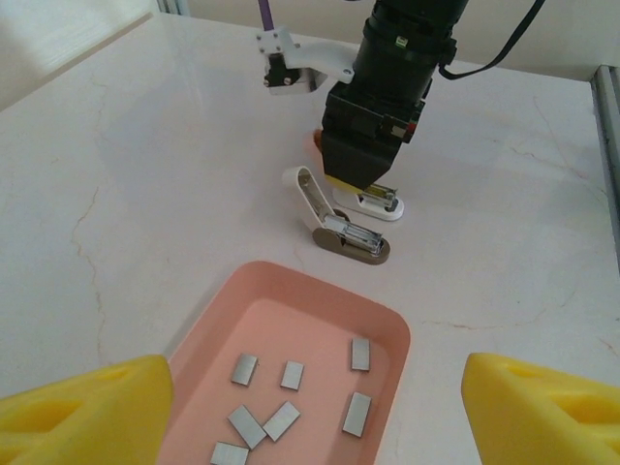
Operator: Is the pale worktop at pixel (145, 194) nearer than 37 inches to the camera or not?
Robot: Yep.
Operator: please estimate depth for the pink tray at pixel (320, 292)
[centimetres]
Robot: The pink tray at pixel (320, 292) sits about 27.2 centimetres away.
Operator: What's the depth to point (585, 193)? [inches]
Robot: 14.8 inches, roughly.
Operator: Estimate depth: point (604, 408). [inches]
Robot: It's about 2.7 inches away.
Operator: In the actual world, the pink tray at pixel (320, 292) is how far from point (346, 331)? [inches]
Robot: approx 1.5 inches
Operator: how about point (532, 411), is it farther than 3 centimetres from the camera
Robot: Yep.
